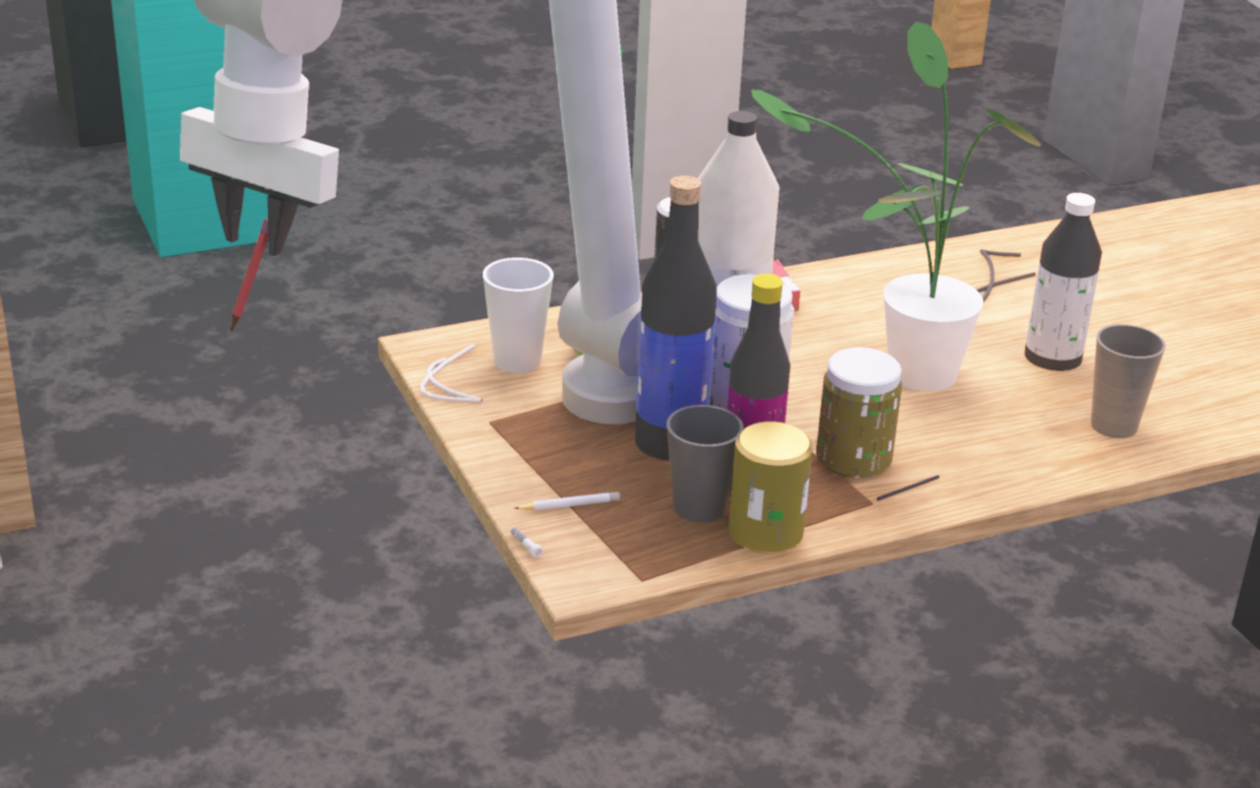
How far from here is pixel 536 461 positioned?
6.517ft

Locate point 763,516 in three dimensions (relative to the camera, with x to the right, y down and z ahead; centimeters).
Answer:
(12.8, 11.7, 183.7)

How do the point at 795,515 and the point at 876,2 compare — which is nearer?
the point at 795,515

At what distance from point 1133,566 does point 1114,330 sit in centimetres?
130.4

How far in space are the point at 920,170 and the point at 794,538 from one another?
49.3 cm

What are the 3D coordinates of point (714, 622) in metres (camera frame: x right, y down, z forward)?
(0.136, 0.369, 3.100)

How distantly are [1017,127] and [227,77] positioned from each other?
2.618ft

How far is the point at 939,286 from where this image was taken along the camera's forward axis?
2145 millimetres

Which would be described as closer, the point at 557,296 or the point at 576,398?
the point at 576,398

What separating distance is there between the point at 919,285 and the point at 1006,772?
3.237ft

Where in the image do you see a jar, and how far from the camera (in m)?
(858,412), 1.935 m

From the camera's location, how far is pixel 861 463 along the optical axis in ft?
6.454

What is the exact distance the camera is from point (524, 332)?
2.109 metres

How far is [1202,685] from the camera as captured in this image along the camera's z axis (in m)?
3.011

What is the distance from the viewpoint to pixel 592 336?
6.604ft

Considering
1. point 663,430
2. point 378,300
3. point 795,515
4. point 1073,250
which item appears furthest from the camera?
point 378,300

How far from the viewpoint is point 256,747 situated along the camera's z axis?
280.9cm

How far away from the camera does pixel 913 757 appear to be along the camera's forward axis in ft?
9.325
